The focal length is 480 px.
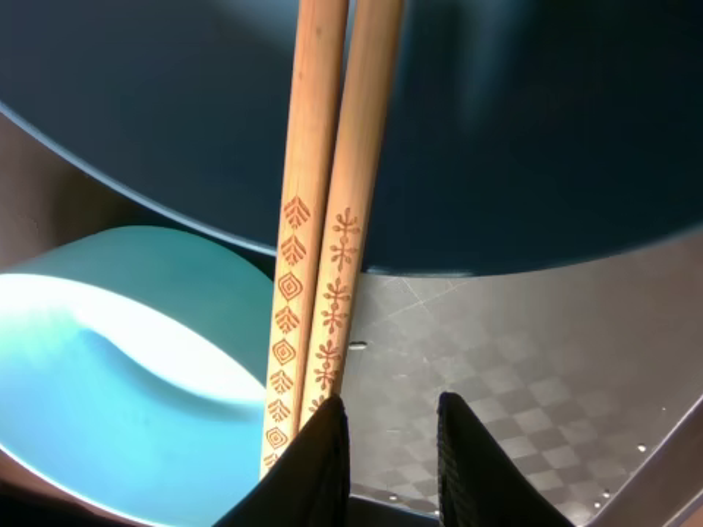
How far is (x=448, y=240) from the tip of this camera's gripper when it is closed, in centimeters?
4.2

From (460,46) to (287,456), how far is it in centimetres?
9.3

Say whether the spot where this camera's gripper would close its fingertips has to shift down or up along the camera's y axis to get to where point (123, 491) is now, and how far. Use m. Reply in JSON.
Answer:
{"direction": "down", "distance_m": 0.053}

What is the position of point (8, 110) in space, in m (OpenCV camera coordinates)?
(-0.062, -0.028, 0.090)

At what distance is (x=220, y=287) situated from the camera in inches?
5.33

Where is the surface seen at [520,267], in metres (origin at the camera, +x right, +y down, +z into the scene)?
(0.033, 0.001, 0.089)

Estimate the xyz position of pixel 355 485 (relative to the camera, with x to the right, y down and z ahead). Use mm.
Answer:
(2, 106, 226)

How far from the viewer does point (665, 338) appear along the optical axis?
0.142m

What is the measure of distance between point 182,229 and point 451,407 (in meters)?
0.108

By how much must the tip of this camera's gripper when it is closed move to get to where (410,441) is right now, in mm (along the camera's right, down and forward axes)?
(19, 40, 104)

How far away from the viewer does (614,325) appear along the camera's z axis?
144 mm

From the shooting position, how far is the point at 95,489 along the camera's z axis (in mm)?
185

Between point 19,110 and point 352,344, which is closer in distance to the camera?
point 19,110

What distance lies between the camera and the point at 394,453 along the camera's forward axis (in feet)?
0.674

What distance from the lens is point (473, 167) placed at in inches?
4.15

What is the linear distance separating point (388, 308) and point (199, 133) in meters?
0.084

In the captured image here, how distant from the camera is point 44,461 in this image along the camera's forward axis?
0.590 feet

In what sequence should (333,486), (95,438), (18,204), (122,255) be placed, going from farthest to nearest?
1. (95,438)
2. (18,204)
3. (122,255)
4. (333,486)

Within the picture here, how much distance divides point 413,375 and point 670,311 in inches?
3.43

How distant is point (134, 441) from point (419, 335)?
12.6 centimetres

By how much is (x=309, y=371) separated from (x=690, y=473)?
156 millimetres

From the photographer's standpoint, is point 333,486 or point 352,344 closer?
point 333,486

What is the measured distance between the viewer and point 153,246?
0.143 metres

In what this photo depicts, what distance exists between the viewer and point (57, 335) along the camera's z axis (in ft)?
0.603

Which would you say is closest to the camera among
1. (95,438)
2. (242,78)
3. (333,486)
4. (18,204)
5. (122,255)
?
(333,486)

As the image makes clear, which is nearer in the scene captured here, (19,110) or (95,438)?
(19,110)

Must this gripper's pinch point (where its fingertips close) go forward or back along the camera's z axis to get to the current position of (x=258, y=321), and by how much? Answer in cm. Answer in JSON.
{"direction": "forward", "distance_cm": 4.1}
